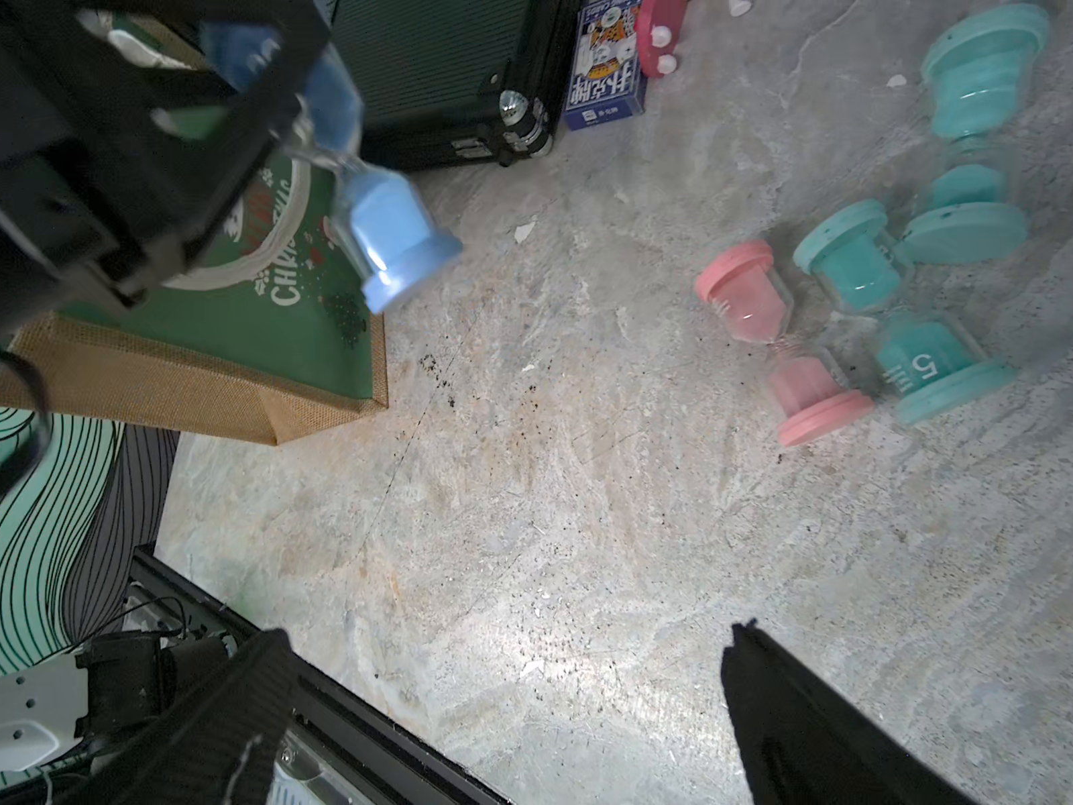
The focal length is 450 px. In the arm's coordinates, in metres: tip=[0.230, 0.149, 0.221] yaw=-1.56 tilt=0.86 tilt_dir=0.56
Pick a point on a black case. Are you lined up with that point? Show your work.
Black case: pixel (433, 60)
Where the gripper would land if lowered vertically: (686, 567)
Gap right in the image ≈ -0.161 m
Gap up in the image ≈ 0.388 m
Image right, in the arm's axes = (cos(yaw), sin(yaw)) = (cos(-1.56), sin(-1.56)) = (0.011, -1.000)
Image up, in the arm's axes = (-sin(yaw), cos(yaw)) = (1.000, 0.011)
Move = gap right × image right + gap up × image up = -0.161 × (0.011, -1.000) + 0.388 × (1.000, 0.011) = (0.386, 0.165) m
Target = tip + move = (0.230, 0.149) + (0.386, 0.165) = (0.616, 0.314) m
Distance to move = √(0.386² + 0.165²) = 0.420 m
Lined up (within 0.02 m)? 0.420 ≥ 0.02, so no
